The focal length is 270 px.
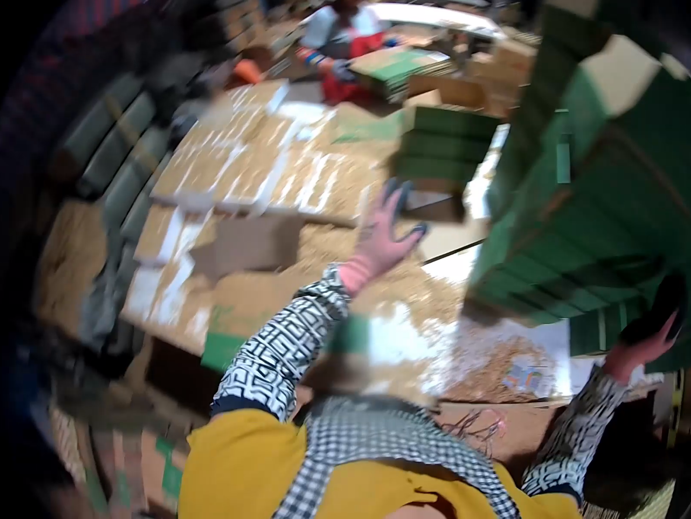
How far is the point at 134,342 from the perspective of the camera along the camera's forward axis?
1.316 meters

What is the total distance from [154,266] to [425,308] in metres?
0.988

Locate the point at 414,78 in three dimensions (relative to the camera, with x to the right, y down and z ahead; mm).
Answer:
(194, -555, 650)

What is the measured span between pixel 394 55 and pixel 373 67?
0.615ft

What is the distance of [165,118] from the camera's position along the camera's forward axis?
1564mm

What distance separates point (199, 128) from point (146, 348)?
4.761 ft

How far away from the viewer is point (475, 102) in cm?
67.8

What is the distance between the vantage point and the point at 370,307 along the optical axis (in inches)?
27.60

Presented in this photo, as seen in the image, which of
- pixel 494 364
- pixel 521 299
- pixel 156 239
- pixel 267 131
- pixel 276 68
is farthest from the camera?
pixel 276 68

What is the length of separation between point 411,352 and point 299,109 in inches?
44.64

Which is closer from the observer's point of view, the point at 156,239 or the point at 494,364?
the point at 494,364

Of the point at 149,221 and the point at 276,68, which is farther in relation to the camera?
the point at 276,68

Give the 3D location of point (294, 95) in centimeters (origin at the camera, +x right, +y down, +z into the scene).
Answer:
(-42.8, -128.2, 176.4)

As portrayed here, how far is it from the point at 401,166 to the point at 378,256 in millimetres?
494

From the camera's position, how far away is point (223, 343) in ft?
2.045

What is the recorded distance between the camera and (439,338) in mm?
664

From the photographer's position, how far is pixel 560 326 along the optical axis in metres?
0.638

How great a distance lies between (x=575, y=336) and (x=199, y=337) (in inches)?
45.85

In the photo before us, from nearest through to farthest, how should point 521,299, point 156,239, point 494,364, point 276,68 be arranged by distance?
1. point 521,299
2. point 494,364
3. point 156,239
4. point 276,68

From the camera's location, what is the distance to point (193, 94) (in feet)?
6.415

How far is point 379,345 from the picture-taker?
0.666 metres

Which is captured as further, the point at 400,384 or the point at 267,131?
the point at 267,131

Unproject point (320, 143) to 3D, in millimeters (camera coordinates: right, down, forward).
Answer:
(-106, -464, 987)
